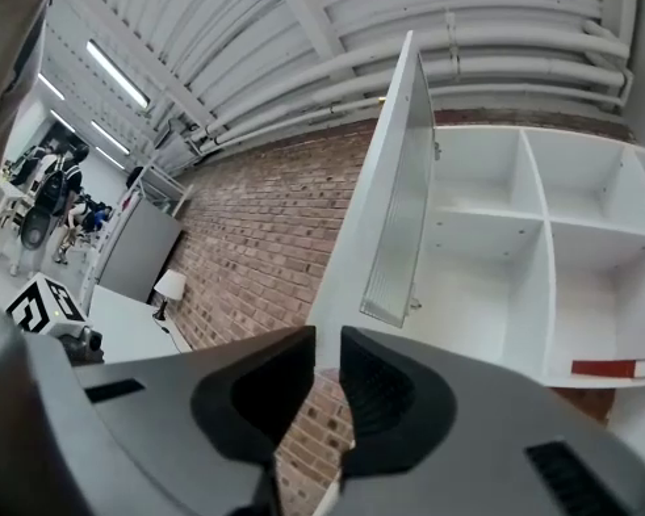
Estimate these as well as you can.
Q: From the camera's point of view, which is nearer: the brick wall seen at (258, 222) or the spot at (350, 61)?
[1] the brick wall seen at (258, 222)
[2] the spot at (350, 61)
A: 2
Q: Which is nearer to us in this shot, the spot at (218, 113) or the spot at (256, 79)?
[1] the spot at (218, 113)
[2] the spot at (256, 79)
A: 2
Q: depth of the spot at (191, 83)
[1] 1.56m
[2] 6.03m
[3] 3.07m
[4] 0.79m
A: 1
Q: Estimate depth: the spot at (276, 142).
[1] 13.61m
[2] 6.70m
[3] 3.30m
[4] 1.63m
A: 4
Q: Compute the depth of the spot at (200, 288) in camera coordinates.
[1] 1.29m
[2] 2.25m
A: 1
